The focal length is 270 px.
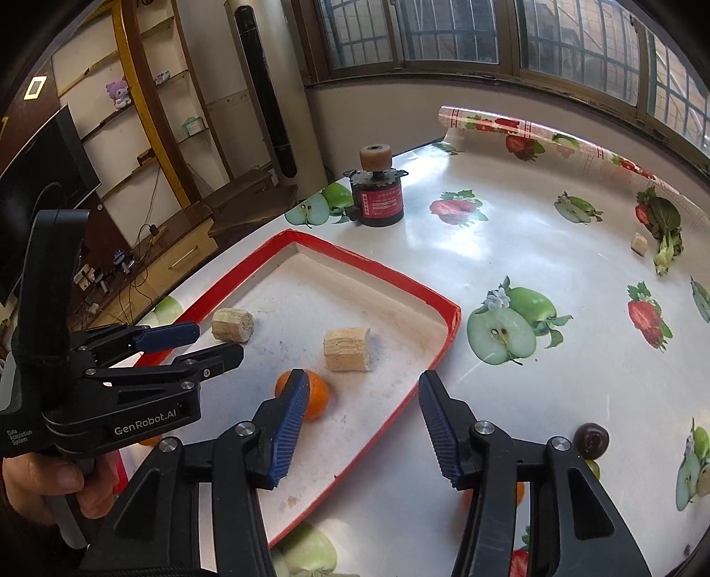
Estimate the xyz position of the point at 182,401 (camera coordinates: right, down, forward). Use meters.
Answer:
(-0.079, 0.042, 0.096)

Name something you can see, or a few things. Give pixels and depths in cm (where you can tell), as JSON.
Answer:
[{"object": "dark round fruit", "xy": [590, 440]}, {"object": "red label", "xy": [380, 200], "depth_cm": 28.0}]

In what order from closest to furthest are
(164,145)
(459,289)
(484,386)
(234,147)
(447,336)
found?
1. (484,386)
2. (447,336)
3. (459,289)
4. (164,145)
5. (234,147)

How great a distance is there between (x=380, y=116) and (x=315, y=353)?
1.61 meters

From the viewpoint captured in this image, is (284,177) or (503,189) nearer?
(503,189)

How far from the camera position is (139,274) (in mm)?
1215

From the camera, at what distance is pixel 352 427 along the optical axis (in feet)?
0.55

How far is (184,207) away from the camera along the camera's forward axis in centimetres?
158.9

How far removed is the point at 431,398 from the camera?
0.10 metres

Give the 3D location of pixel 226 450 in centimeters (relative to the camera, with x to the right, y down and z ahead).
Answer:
(-3.8, 4.0, 6.1)

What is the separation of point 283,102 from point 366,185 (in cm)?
163.6

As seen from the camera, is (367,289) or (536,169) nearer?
(367,289)

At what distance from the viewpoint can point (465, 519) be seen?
118 mm

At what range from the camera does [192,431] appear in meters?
0.18

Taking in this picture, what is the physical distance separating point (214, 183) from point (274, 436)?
212.5cm

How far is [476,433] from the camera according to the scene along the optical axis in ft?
0.24

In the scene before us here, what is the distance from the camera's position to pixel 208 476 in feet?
0.19
